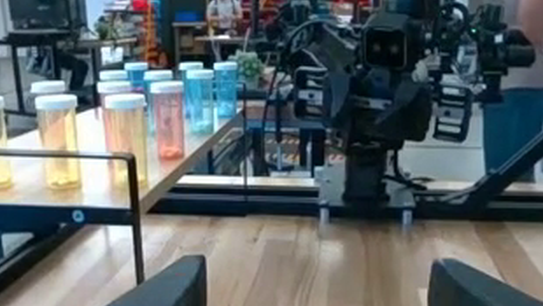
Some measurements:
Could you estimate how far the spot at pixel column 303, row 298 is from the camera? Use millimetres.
532

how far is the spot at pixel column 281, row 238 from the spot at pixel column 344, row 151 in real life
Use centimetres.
14.9

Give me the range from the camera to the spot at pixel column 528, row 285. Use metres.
0.551

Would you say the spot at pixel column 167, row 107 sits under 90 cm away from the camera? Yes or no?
yes

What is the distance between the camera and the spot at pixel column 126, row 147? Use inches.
15.8

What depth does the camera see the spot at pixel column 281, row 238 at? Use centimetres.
68.1

